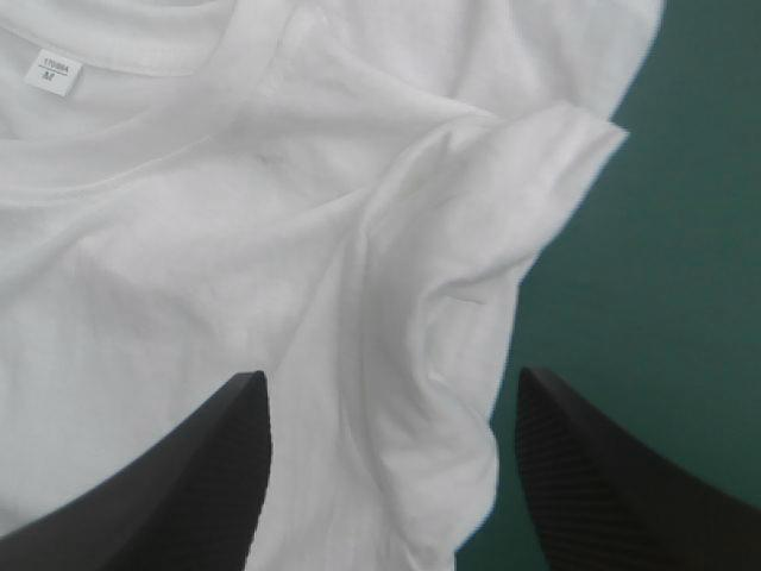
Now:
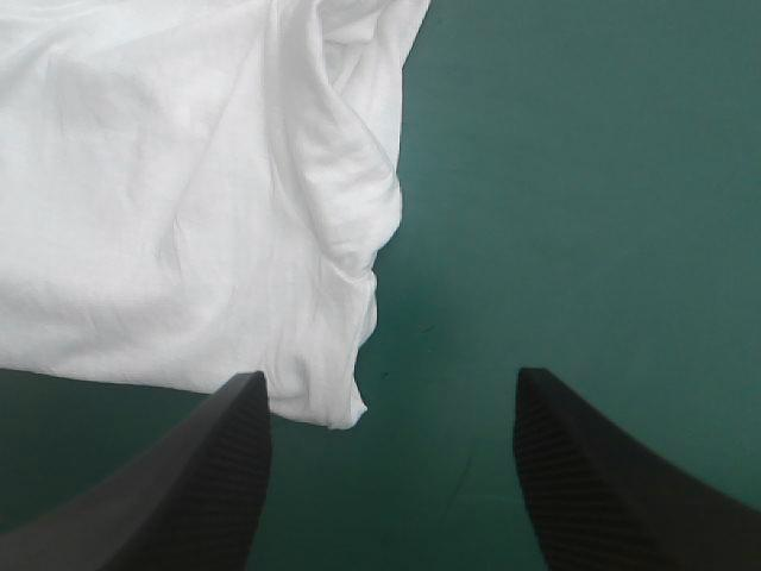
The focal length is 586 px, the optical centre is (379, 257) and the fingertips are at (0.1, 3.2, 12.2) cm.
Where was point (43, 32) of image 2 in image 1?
[73, 221]
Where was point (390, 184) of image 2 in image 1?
[485, 457]
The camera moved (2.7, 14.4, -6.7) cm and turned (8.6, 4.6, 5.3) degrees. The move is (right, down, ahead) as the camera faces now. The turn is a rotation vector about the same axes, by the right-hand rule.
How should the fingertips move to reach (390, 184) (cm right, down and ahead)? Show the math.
Same point in image 1: (485, 457)
Lens distortion: small
Corrected for the turn = (485, 457) rotated by (-8.6, -4.6, -5.3) degrees = (465, 548)
Shift in y = 548 - 184 = 364 px
Pixels from centre = 548 - 257 = 291 px
Depth = (focal length * move down - pixels from centre * move ahead) / shift = (586 * 14.4 - 291 * (-6.7)) / 364 = (8438.4 - (-1949.7)) / 364 = 10388.1 / 364 = 28.5 cm
Right of the camera = (x - centre x) * depth / focal length = (390 - 379) * 28.5 / 586 = 0.5 cm
Down from the camera = (y - centre y) * depth / focal length = (184 - 257) * 28.5 / 586 = -3.6 cm
Offset = (right, down, depth) - fingertips = (0.5, -3.6, 28.5) - (0.1, 3.2, 12.2) = (0.4, -6.8, 16.3) cm
Between the fingers? no
